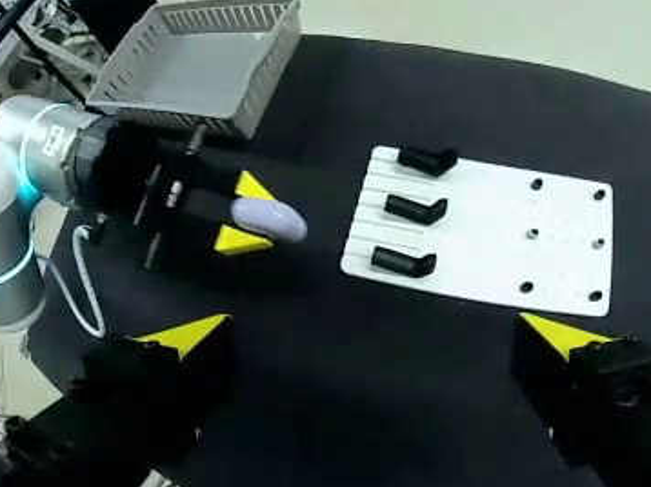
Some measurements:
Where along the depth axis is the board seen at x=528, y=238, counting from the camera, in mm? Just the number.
372
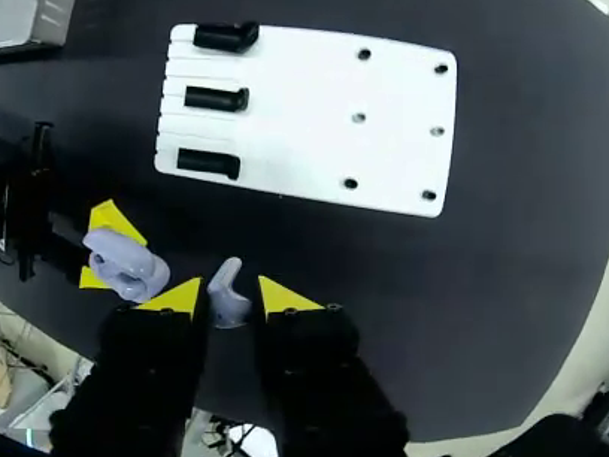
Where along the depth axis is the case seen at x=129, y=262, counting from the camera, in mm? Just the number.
152
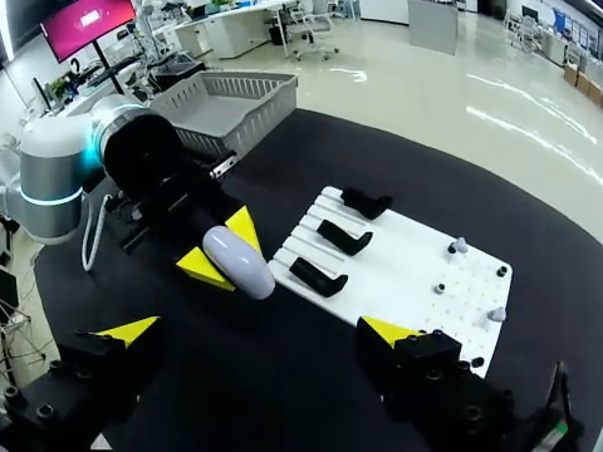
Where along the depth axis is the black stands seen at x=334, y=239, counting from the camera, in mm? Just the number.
311
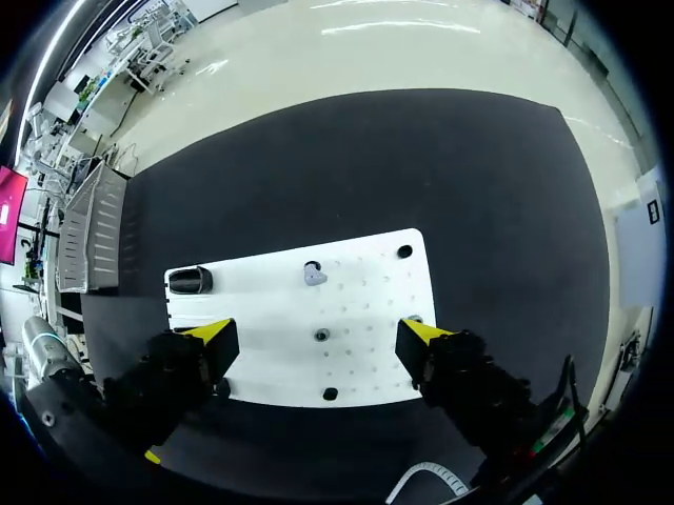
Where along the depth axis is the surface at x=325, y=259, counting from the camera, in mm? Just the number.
197
